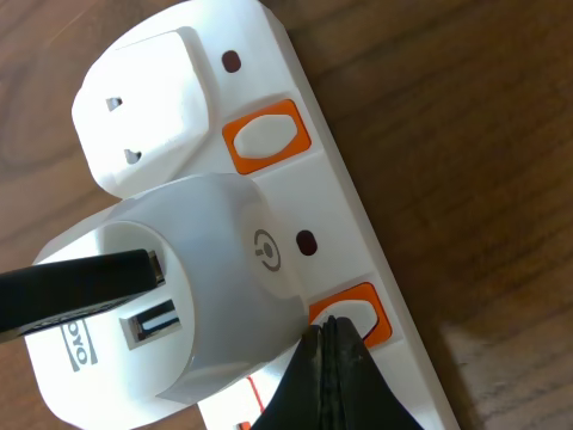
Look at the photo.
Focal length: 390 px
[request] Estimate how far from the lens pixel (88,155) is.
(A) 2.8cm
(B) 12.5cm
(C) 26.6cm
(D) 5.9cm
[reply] B
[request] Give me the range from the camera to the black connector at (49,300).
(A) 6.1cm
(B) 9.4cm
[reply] A
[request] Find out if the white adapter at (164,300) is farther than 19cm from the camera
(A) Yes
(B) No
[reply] B
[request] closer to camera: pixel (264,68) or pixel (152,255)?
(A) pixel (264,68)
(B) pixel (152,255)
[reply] B
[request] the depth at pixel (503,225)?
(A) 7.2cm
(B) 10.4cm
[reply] B
